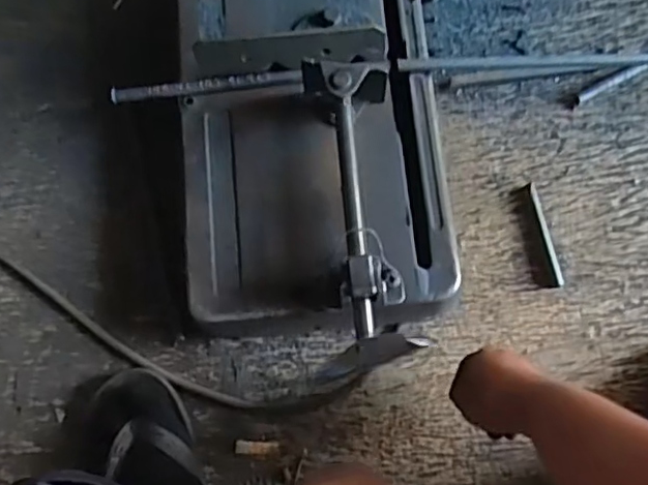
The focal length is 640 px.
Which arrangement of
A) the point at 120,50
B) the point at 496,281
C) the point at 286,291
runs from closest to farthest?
the point at 286,291
the point at 496,281
the point at 120,50

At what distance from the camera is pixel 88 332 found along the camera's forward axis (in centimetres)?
64.9

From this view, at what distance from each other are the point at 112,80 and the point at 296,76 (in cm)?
23.5

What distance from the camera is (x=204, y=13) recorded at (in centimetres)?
66.5

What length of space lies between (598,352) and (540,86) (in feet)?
0.946

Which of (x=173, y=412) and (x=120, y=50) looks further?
(x=120, y=50)

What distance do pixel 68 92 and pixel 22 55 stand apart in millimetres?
71

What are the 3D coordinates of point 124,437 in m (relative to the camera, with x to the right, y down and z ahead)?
(-0.178, 0.176, 0.574)

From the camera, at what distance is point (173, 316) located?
0.643m

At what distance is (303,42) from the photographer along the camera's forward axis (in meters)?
0.613

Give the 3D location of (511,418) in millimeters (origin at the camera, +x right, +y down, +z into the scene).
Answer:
(134, 126, 451)

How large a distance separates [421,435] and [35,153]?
50.0 centimetres

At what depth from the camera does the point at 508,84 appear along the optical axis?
0.694m

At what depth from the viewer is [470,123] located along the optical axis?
2.257ft

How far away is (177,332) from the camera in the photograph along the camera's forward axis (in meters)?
0.640

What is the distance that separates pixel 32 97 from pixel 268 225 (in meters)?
0.326

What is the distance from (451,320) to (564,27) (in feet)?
1.159

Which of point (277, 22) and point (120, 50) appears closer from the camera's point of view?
point (277, 22)

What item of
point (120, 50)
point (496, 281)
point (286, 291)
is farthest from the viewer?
point (120, 50)

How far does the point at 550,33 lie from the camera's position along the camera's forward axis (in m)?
0.710

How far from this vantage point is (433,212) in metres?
0.593

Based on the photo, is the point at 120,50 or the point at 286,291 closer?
the point at 286,291

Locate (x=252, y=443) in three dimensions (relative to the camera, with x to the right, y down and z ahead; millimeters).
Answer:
(-69, 193, 612)
